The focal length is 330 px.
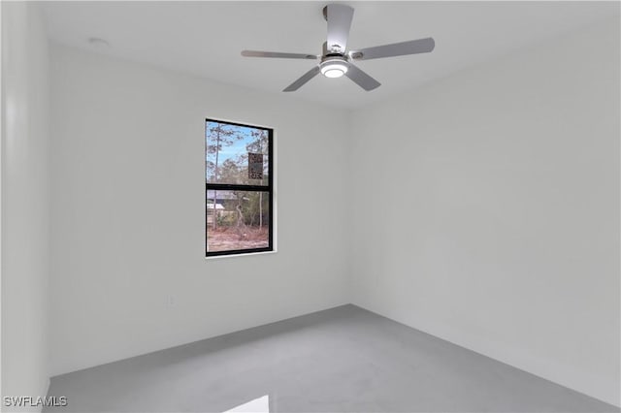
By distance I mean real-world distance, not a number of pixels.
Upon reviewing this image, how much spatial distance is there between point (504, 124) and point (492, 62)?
57 cm

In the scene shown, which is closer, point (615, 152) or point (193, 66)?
point (615, 152)

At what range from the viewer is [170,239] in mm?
3051

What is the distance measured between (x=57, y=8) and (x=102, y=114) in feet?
2.68

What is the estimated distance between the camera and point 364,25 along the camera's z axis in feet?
7.57

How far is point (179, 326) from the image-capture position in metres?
3.09

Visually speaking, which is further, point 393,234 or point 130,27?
point 393,234

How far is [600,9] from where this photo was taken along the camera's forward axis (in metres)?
2.13

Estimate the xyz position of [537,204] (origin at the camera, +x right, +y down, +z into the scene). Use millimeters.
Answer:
(1773, -19, 2576)

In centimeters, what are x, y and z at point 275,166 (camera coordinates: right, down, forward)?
(-41, -46, 378)

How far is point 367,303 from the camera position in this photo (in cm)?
414

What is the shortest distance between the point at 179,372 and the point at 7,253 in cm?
173

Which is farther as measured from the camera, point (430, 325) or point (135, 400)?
point (430, 325)

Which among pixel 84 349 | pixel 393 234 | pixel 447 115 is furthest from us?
pixel 393 234

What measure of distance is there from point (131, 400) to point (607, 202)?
349cm

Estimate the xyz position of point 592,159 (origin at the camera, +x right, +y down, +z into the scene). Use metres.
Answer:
(1.97, -0.33, 2.30)

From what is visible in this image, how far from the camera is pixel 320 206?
4.12m

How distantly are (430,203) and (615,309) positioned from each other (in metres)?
1.62

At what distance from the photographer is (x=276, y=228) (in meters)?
3.76

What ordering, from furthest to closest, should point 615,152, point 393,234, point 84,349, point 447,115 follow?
1. point 393,234
2. point 447,115
3. point 84,349
4. point 615,152

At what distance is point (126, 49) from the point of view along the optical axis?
2.66 m

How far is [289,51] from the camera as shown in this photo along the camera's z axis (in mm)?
2711

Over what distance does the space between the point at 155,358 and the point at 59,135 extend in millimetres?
1978
